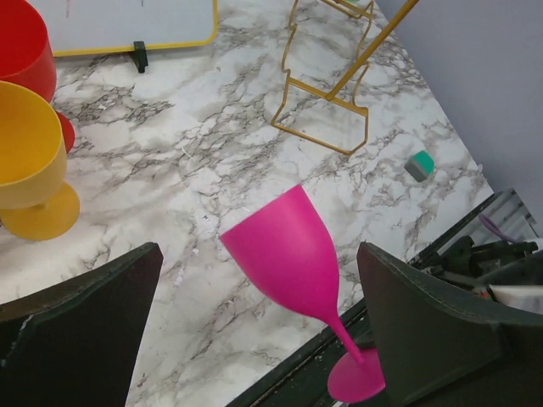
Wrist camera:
> Hey, is the marble at column 178, row 154 within 0.15 metres of your fingertips right now? Write 1 for yes and 0 for no.
0
